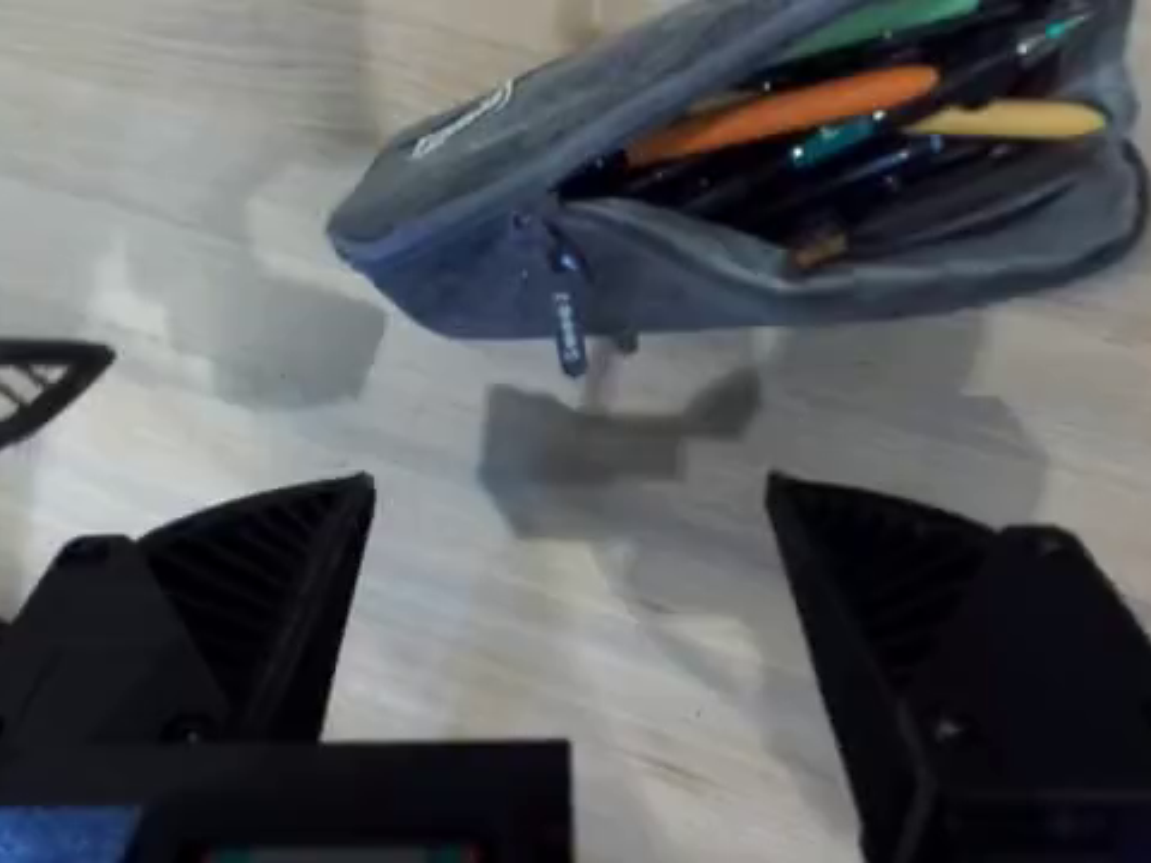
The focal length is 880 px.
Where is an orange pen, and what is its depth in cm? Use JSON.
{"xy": [874, 92], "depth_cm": 23.2}
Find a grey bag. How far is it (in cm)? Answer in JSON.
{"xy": [502, 262], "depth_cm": 24.7}
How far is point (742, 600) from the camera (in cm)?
32.3
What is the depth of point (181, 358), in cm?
35.6
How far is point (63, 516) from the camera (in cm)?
38.4
